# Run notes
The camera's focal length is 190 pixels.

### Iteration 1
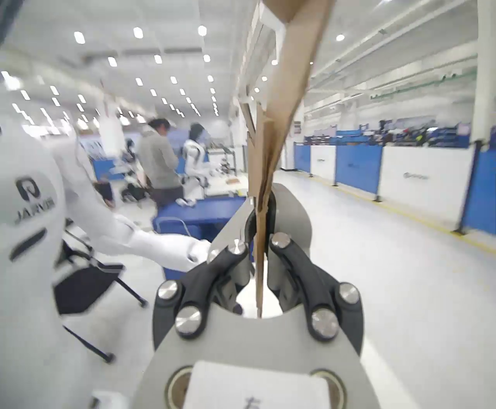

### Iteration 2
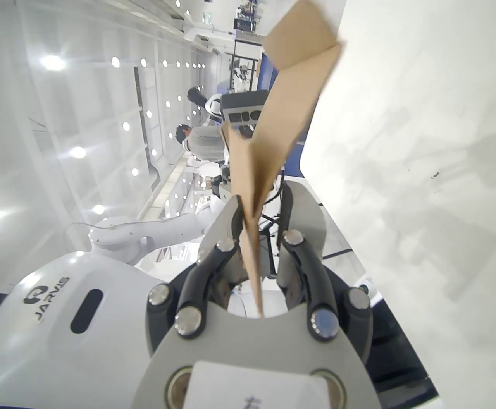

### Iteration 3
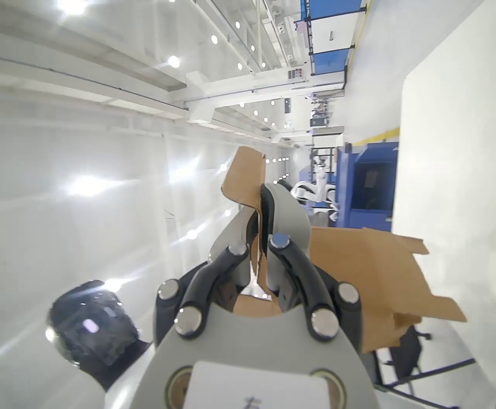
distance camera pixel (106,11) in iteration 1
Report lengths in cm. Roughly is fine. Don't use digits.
Two hundred eighty-eight centimetres.

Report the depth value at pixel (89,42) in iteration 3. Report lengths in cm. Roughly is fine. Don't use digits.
Two hundred seventy-nine centimetres.

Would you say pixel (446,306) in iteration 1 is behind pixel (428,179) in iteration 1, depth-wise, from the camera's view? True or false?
False.

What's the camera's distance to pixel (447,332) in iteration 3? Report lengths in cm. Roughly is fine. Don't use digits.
One hundred twenty-two centimetres.

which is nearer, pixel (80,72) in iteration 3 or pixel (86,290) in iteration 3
Pixel (86,290) in iteration 3.

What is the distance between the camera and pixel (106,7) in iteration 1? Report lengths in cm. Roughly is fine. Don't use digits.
Two hundred eighty-one centimetres.

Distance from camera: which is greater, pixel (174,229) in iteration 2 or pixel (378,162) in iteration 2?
Pixel (174,229) in iteration 2.

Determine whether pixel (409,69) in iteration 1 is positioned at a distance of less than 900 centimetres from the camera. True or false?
True.

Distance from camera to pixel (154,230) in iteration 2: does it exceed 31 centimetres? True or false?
True.

